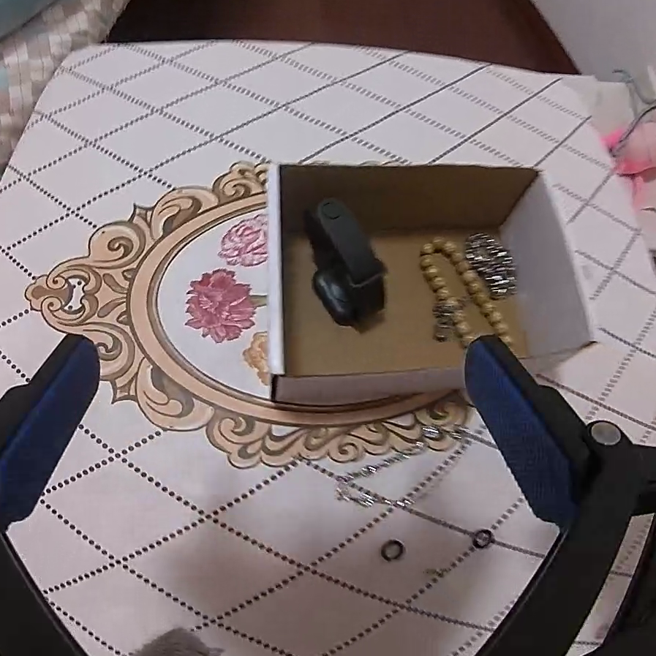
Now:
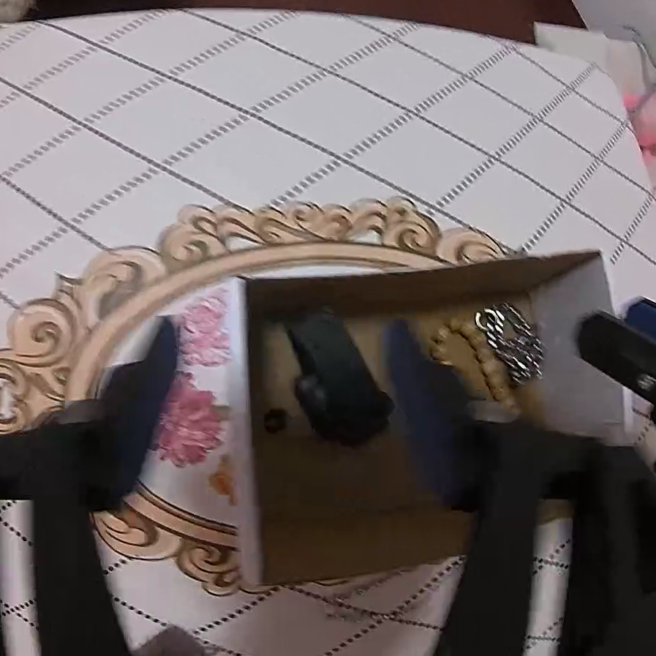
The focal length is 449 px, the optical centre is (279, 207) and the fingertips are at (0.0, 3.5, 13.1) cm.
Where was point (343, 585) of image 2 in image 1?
[355, 462]
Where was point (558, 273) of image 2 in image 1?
[514, 198]
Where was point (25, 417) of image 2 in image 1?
[92, 307]
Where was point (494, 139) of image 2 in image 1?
[470, 128]
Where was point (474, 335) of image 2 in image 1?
[454, 252]
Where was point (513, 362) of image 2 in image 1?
[488, 272]
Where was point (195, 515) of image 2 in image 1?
[228, 386]
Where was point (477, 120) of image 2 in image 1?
[457, 115]
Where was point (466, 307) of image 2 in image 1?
[448, 234]
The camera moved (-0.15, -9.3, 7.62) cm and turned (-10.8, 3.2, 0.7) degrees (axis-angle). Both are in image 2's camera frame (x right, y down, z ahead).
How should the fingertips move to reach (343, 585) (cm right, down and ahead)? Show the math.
In image 1: (355, 462)
Lens distortion: too large to triangulate
Depth by eye ~ 16.6 cm
Right of the camera ~ 3.2 cm
Down from the camera ~ 19.2 cm
Offset = (right, down, depth) - fingertips = (3.2, 19.2, 16.6) - (0.0, 3.5, 13.1) = (3.2, 15.7, 3.5) cm
Between the fingers? no
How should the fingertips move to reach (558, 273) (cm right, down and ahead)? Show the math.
In image 1: (514, 198)
Lens distortion: too large to triangulate
Depth by eye ~ 19.5 cm
Right of the camera ~ 14.2 cm
Down from the camera ~ 3.4 cm
Offset = (right, down, depth) - fingertips = (14.2, 3.4, 19.5) - (0.0, 3.5, 13.1) = (14.2, -0.1, 6.4) cm
Between the fingers? no
